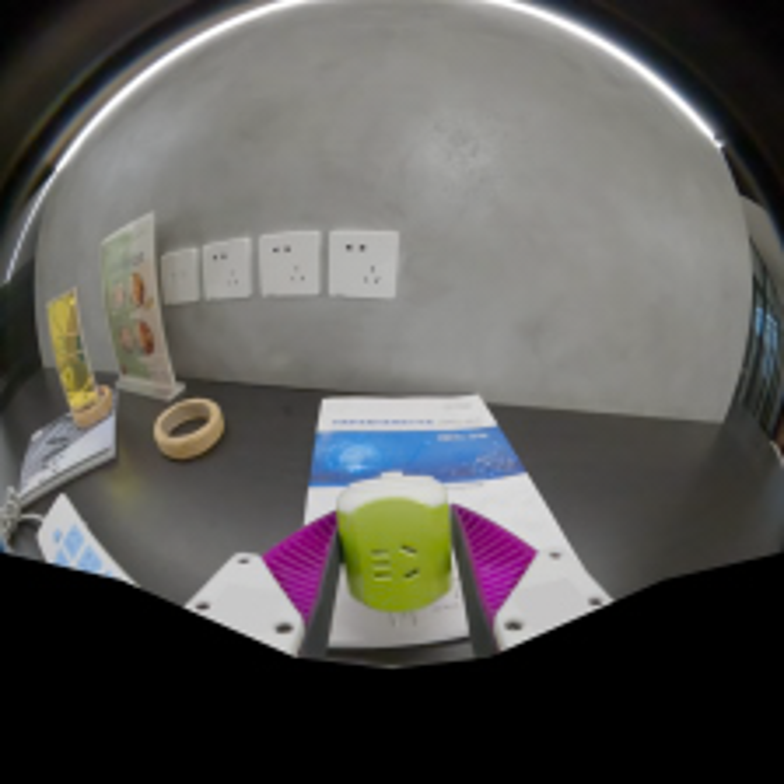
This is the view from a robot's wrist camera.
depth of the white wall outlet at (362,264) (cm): 35.9
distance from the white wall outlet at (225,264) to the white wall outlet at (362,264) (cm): 20.3
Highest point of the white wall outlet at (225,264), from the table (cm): 22.4
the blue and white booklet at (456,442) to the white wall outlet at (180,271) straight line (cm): 47.8
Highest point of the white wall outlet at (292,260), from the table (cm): 22.5
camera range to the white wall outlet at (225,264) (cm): 36.5
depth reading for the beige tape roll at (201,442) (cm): 30.3
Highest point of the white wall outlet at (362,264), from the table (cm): 22.3
